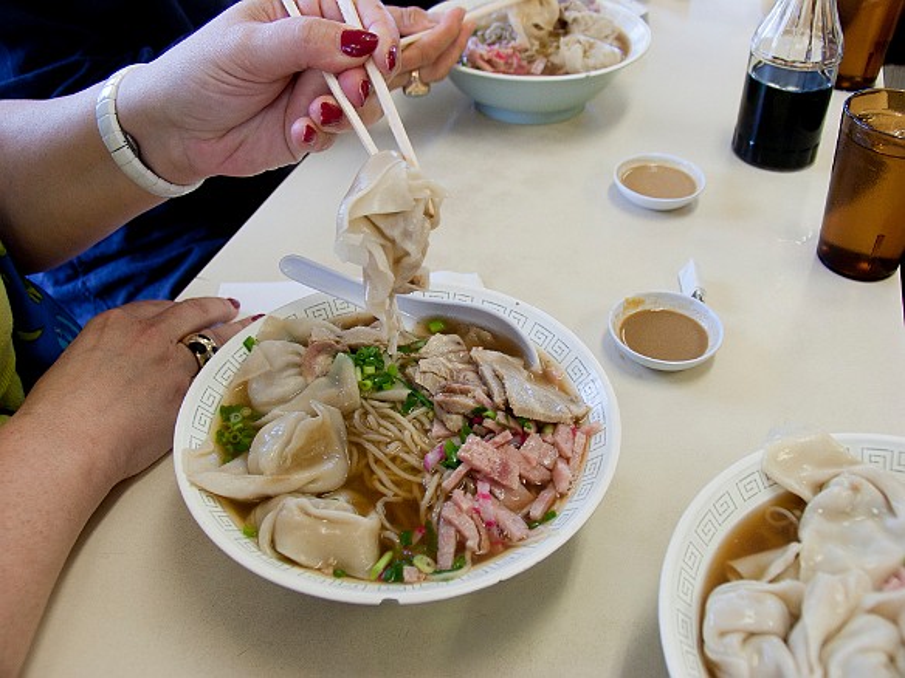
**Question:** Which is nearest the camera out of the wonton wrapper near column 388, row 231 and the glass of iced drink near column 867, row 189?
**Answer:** The wonton wrapper.

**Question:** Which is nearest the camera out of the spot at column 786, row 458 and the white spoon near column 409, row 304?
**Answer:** The spot at column 786, row 458.

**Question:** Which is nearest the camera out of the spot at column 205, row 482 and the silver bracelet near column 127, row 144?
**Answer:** The spot at column 205, row 482.

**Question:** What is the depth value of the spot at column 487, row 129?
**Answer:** 84.0 centimeters.

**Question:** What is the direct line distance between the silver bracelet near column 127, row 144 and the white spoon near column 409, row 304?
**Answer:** 17.4 centimeters.

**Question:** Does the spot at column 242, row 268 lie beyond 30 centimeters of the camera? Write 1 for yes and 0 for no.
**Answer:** 1

